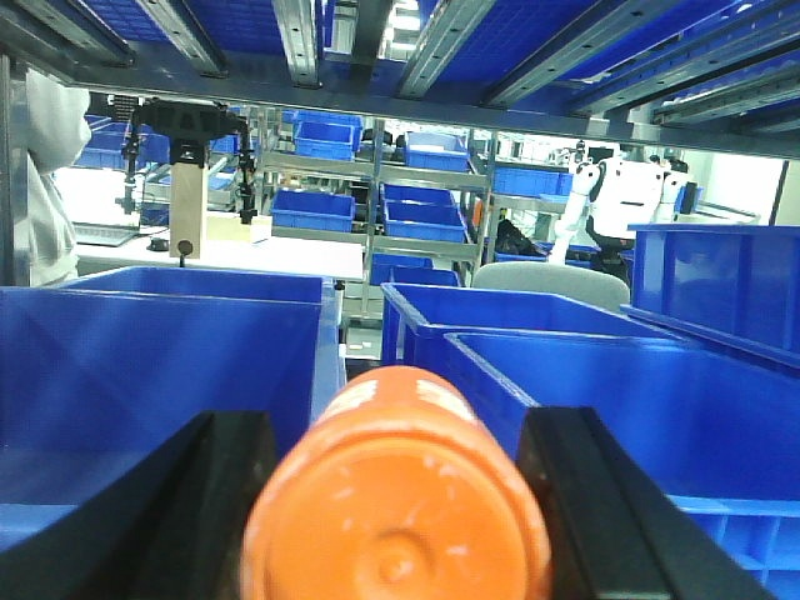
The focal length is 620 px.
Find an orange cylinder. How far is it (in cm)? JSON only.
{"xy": [398, 500], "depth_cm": 8.9}
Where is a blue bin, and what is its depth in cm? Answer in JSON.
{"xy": [706, 419], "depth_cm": 68.6}
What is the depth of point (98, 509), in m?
0.084
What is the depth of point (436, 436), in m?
0.091
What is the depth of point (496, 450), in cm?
9.7
